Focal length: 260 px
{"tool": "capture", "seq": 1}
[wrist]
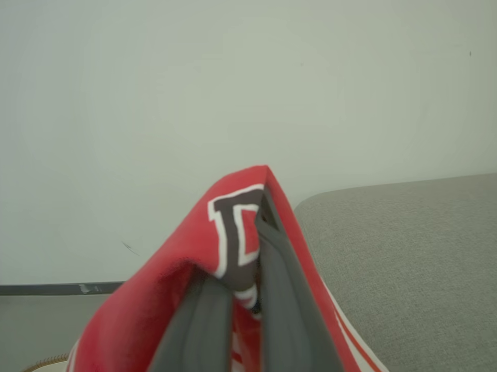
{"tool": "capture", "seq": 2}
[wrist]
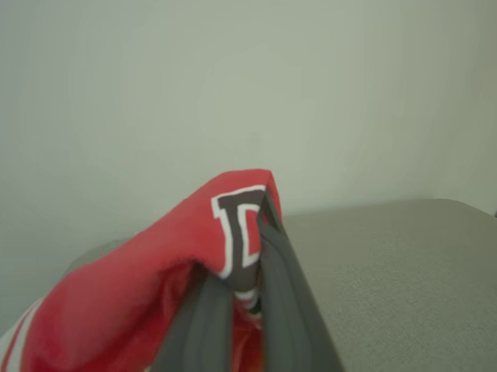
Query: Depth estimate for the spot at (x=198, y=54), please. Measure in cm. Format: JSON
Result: {"result_cm": 33.1}
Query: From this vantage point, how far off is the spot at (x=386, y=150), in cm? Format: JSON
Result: {"result_cm": 59.3}
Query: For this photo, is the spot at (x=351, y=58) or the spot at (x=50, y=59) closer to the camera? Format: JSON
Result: {"result": "spot at (x=50, y=59)"}
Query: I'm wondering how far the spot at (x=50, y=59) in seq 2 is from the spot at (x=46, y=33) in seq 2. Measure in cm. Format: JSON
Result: {"result_cm": 2.7}
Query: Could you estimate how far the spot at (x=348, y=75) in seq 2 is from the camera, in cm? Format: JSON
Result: {"result_cm": 44.3}
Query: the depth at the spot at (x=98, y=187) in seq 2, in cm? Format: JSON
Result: {"result_cm": 38.1}
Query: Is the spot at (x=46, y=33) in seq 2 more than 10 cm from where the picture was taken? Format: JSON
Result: {"result": true}
